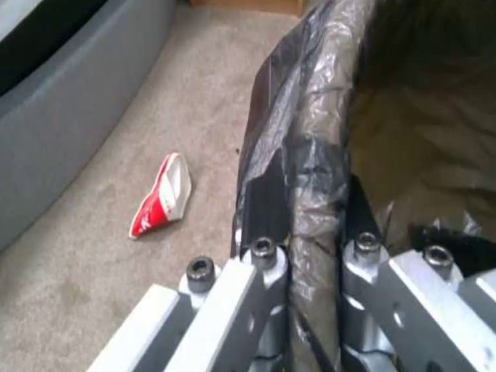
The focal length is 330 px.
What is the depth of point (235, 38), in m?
1.016
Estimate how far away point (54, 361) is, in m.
0.502
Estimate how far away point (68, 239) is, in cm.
61.3
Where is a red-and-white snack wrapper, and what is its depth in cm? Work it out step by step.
Position in the image: (162, 207)
Endpoints: (149, 192), (183, 210)
Apparent size = sqrt((183 - 149)^2 + (210 - 192)^2) = 38 px
Physical size ≈ 7.0 cm
Distance from the camera = focal length * physical size / apparent size = 330 * 7.0 / 38 = 60.8 cm
